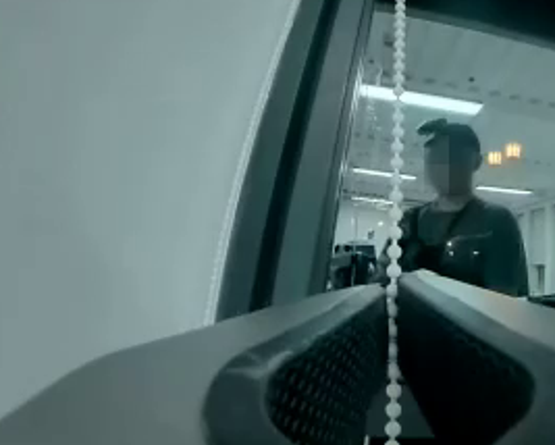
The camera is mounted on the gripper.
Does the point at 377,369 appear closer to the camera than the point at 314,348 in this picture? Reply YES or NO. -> NO
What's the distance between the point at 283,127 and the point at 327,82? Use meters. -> 0.080
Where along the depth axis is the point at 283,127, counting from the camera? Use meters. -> 0.280
